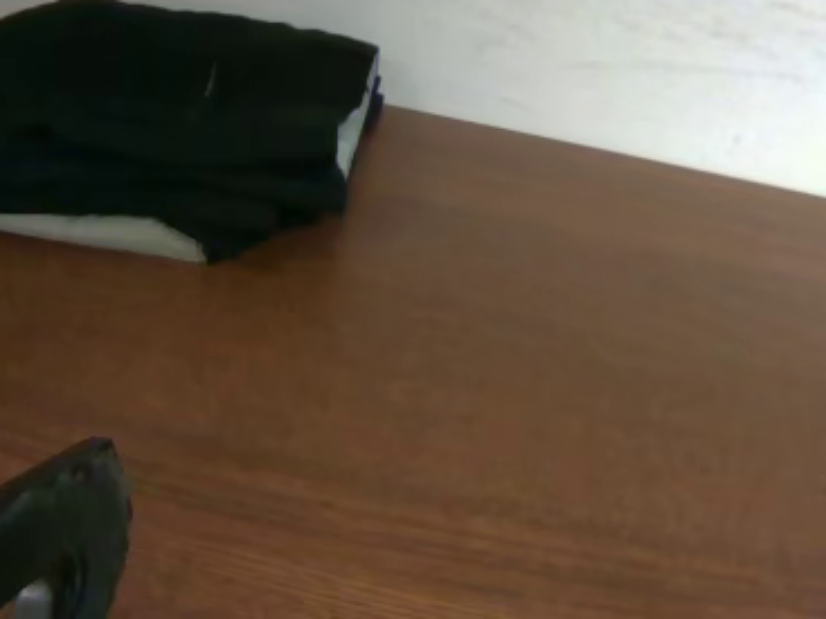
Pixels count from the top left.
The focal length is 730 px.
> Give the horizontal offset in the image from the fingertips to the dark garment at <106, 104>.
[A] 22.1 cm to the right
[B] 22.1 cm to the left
B
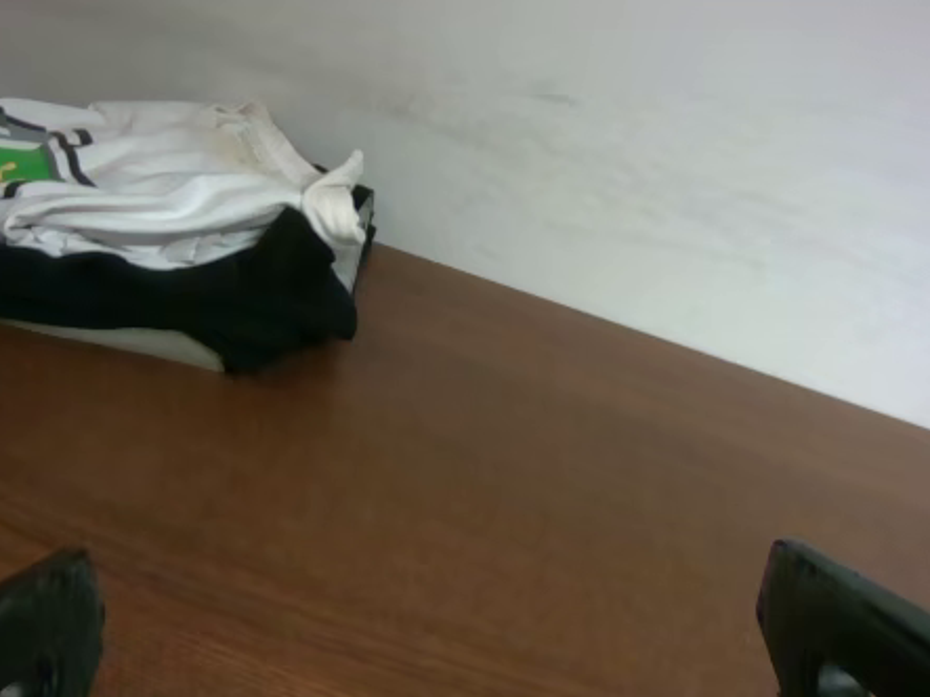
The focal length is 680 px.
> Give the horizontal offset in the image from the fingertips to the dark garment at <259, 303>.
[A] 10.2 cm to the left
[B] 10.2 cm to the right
A
